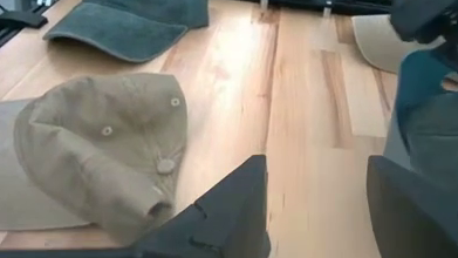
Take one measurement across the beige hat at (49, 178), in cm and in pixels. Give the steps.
Physical span ≈ 11.0 cm
Edges: (49, 90), (49, 228)
Span in pixels = 228 - 90 = 138 px
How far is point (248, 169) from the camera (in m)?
0.094
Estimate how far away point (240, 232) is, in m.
0.067
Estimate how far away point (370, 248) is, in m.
0.308
